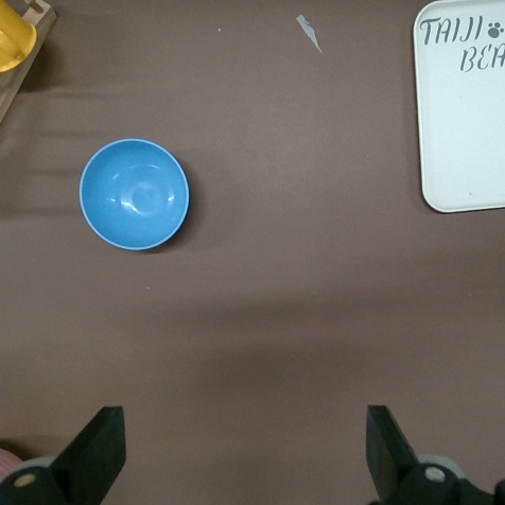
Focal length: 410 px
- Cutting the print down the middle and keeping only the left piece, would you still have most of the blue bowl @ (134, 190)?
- yes
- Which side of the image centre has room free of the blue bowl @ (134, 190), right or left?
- right
